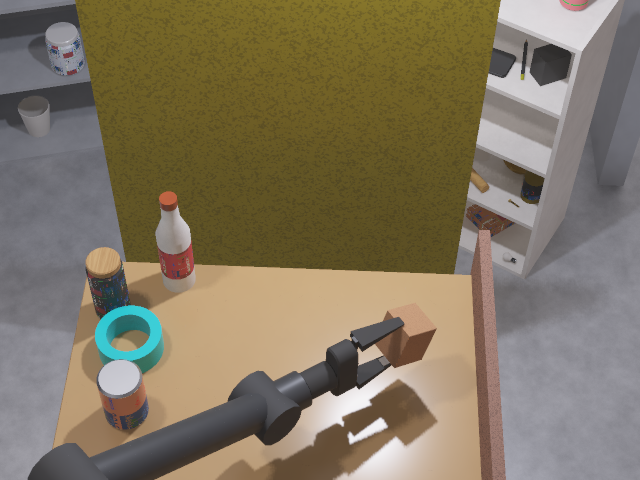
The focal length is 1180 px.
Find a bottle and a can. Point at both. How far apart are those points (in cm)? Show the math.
Bottle: at (174, 246), depth ~ 203.5 cm
Can: at (122, 394), depth ~ 188.3 cm
Difference across the image ~ 24.4 cm
Depth difference = 203.5 - 188.3 = 15.2 cm
Distance = sqrt(difference across the image**2 + depth difference**2) = sqrt(24.4**2 + 15.2**2) = 28.7 cm
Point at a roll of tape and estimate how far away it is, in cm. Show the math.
Pixel: (125, 323)
Edges: (95, 339), (162, 339)
Size in the image = 162 - 95 = 67 px
True size ~ 11.5 cm
Distance from the camera = focal length * true size / size in the image = 1180 * 11.5 / 67 = 202.5 cm
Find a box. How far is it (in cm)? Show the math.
Pixel: (407, 336)
Edges: (382, 353), (426, 316)
Size in the image = sqrt((426 - 382)**2 + (353 - 316)**2) = 57 px
True size ~ 9.6 cm
Distance from the camera = focal length * true size / size in the image = 1180 * 9.6 / 57 = 198.7 cm
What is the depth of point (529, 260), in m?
2.949
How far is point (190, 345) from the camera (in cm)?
207.2
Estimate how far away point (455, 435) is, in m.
1.969
